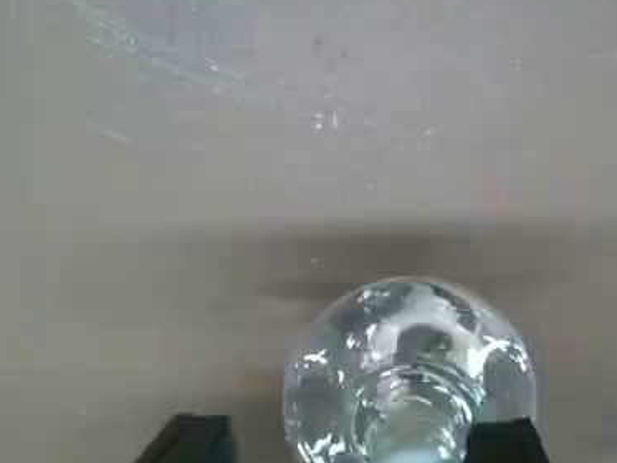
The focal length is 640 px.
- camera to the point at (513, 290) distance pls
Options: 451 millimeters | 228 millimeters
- 228 millimeters
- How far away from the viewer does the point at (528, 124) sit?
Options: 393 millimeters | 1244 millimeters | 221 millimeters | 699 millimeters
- 221 millimeters
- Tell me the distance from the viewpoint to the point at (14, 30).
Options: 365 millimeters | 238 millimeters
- 238 millimeters
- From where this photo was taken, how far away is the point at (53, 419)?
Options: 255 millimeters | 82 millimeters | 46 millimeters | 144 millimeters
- 255 millimeters
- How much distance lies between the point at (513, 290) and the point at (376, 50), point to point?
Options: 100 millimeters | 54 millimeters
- 100 millimeters
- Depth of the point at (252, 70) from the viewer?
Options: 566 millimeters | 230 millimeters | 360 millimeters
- 230 millimeters
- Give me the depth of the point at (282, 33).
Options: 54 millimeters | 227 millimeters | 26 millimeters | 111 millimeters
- 227 millimeters
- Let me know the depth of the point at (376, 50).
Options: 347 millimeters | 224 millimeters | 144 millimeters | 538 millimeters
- 224 millimeters
